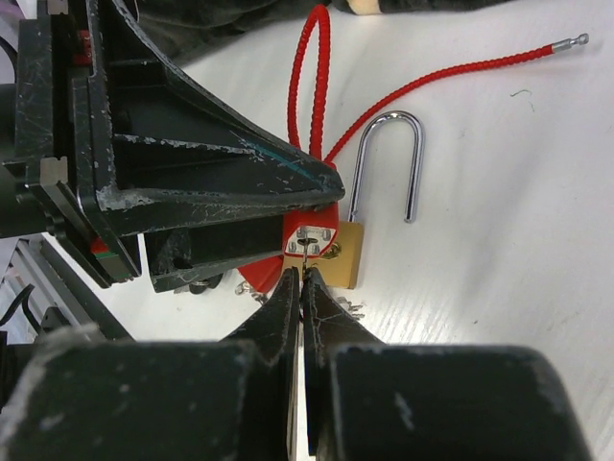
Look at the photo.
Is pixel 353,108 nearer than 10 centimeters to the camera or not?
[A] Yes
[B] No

[B]

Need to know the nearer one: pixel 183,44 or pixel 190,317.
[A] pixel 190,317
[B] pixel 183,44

[A]

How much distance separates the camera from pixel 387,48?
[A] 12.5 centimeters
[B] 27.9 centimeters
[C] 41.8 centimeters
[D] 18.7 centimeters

[B]

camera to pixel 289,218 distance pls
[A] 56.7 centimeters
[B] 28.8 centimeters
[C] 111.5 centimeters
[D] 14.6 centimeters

[D]

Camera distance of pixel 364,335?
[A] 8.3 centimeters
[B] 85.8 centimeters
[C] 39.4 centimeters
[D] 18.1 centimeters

[A]

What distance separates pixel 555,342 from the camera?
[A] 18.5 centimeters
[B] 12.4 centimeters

[A]

